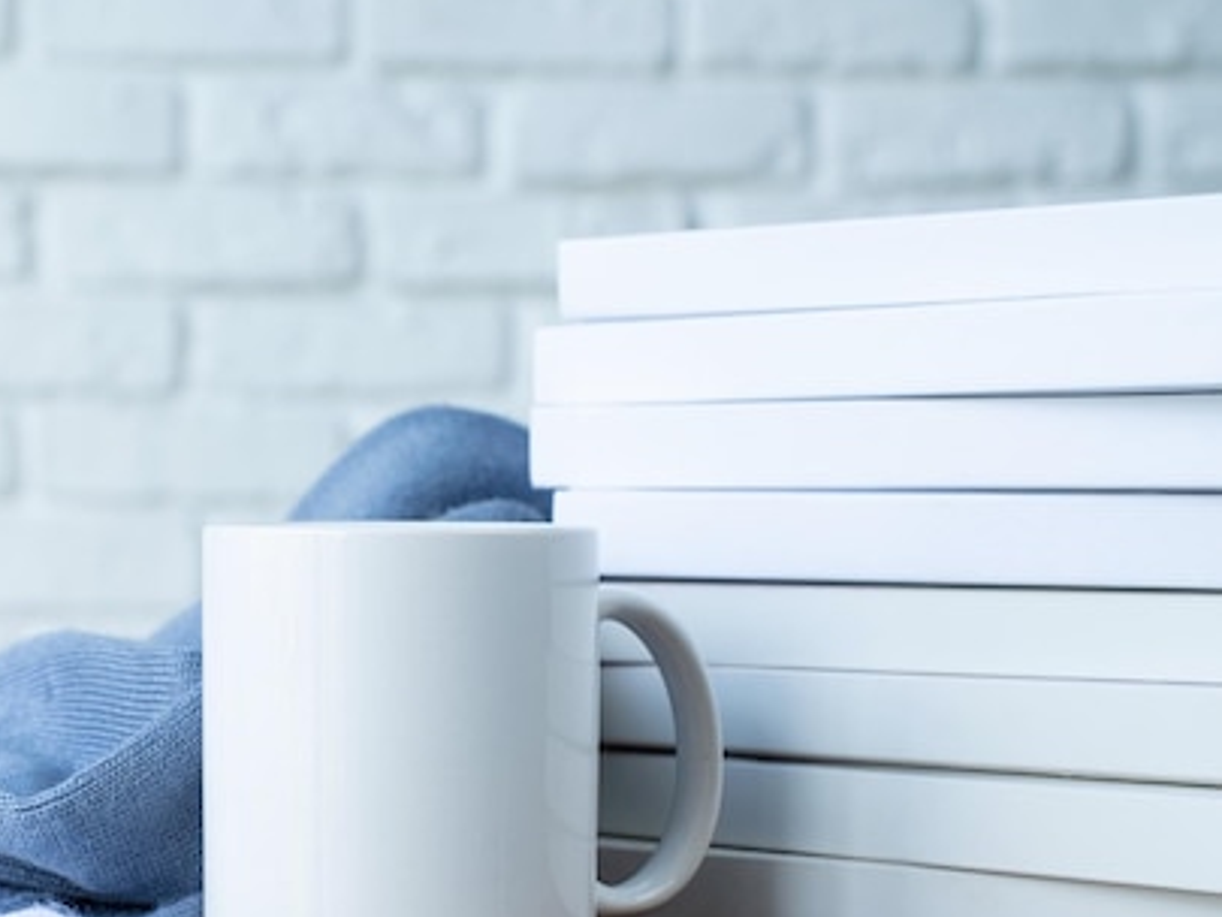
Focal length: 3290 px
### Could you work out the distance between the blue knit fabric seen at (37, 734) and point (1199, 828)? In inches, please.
About 9.9 inches.

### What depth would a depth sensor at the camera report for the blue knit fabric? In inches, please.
About 29.0 inches.

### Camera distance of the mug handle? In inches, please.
About 26.9 inches.

